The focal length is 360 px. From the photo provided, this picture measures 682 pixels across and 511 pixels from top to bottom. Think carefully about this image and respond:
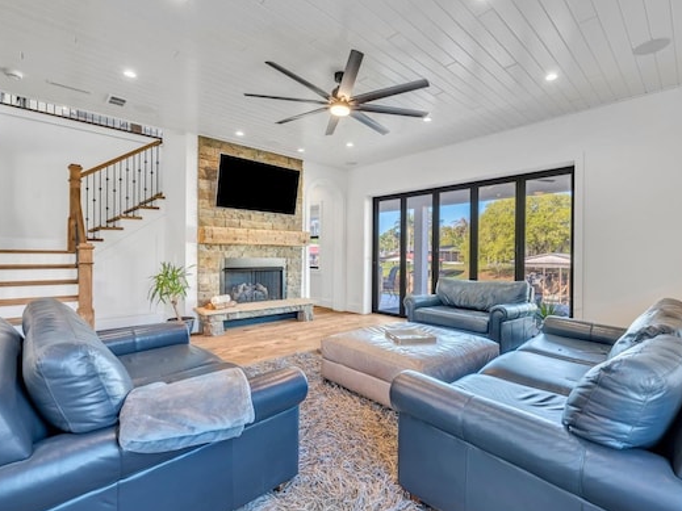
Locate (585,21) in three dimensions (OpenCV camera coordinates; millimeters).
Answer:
(1816, -1733, 2605)

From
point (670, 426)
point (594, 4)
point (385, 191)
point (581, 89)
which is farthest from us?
point (385, 191)

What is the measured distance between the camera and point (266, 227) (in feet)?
20.8

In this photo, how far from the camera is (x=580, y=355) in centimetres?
252

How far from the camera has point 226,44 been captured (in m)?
3.04

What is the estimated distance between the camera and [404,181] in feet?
20.8

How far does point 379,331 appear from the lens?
3.29 m

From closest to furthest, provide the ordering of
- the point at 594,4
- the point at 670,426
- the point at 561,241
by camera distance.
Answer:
the point at 670,426 → the point at 594,4 → the point at 561,241

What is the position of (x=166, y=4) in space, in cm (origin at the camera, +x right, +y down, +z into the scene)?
(-121, -174, 259)

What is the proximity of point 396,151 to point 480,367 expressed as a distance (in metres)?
4.21

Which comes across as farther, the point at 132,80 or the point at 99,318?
the point at 99,318

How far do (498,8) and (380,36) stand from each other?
87cm

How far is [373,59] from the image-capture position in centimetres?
319

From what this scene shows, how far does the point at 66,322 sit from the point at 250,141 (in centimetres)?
453

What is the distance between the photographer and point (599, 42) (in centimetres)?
285

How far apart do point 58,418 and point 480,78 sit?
3.97 m

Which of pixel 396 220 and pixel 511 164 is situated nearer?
pixel 511 164

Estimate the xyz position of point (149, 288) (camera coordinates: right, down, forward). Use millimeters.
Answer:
(-2877, 498, 5621)

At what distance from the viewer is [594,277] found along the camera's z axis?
164 inches

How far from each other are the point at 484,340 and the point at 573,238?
2361 millimetres

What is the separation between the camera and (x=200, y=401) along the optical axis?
144cm

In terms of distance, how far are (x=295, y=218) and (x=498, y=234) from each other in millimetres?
3491

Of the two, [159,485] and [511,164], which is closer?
[159,485]
